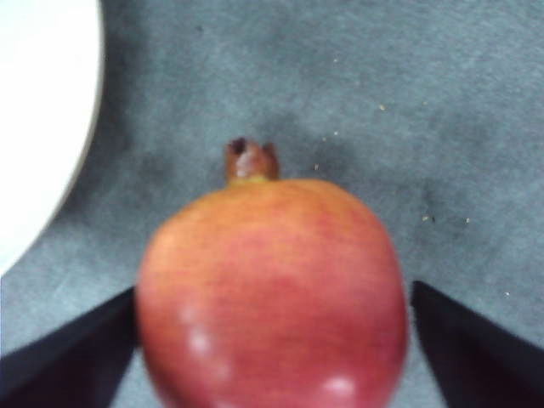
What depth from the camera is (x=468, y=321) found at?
0.10 m

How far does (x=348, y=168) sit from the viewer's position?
147mm

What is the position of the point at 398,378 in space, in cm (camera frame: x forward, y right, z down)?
(9.1, 2.8, 4.1)

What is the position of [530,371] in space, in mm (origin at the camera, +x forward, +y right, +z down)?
(74, 48, 33)

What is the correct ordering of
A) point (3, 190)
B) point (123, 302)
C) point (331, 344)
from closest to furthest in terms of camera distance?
point (331, 344)
point (123, 302)
point (3, 190)

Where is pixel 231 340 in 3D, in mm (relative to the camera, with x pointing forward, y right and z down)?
(78, -10, 28)

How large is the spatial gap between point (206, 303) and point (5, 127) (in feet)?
0.38

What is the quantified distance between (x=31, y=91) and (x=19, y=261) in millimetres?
65

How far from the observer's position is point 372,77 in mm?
144

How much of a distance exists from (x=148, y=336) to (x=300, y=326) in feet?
0.11

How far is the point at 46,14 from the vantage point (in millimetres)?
133

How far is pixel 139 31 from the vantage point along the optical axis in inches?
5.63

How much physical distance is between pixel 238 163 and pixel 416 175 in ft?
0.25

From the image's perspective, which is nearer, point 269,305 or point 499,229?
point 269,305

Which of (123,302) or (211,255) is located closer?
(211,255)

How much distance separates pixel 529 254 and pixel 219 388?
132 mm

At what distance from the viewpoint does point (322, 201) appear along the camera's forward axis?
0.09 m

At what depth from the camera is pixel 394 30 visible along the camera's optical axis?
0.14m

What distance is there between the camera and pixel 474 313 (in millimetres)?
101

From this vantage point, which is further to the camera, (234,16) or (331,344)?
(234,16)

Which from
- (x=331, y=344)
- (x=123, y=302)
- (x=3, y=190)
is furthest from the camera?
(x=3, y=190)

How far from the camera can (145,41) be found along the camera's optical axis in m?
0.14

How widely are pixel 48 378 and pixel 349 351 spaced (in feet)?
0.20
